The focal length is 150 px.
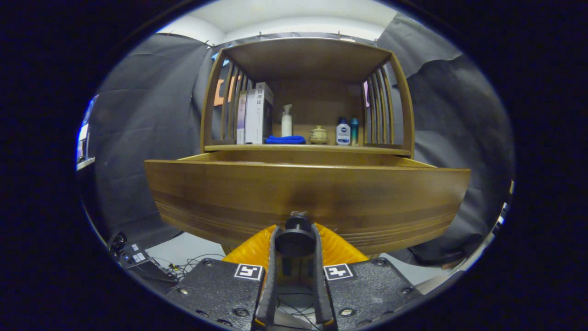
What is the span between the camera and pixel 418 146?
0.737 meters

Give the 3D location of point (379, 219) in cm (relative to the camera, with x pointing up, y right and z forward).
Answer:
(-6.8, 9.2, 13.9)

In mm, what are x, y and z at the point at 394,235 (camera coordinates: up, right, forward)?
(-102, 127, 142)

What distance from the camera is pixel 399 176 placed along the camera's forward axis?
0.129 metres

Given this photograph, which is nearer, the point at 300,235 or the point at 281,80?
the point at 300,235

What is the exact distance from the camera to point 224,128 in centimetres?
42.8

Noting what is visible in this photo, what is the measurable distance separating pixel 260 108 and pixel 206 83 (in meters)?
0.924

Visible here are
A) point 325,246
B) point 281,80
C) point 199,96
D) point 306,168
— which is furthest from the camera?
point 199,96

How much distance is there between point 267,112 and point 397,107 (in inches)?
36.11

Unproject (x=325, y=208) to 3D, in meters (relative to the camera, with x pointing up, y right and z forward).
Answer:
(-0.046, 0.027, 0.140)

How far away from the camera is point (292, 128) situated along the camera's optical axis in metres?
0.653

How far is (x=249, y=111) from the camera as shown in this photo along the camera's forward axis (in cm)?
48.8

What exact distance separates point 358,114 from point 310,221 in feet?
2.127

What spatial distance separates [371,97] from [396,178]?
540 millimetres

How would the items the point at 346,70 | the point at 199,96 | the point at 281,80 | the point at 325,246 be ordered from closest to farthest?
1. the point at 325,246
2. the point at 346,70
3. the point at 281,80
4. the point at 199,96

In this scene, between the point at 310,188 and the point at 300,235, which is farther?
the point at 310,188

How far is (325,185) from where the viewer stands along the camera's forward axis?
136mm

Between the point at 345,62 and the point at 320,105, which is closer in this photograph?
the point at 345,62

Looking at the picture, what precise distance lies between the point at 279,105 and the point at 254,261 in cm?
69.4

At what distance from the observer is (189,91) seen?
2.702 feet

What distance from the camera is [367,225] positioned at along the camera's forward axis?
14.1 cm

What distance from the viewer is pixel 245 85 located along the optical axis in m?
0.508

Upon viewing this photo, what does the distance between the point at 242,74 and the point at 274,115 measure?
0.275 metres
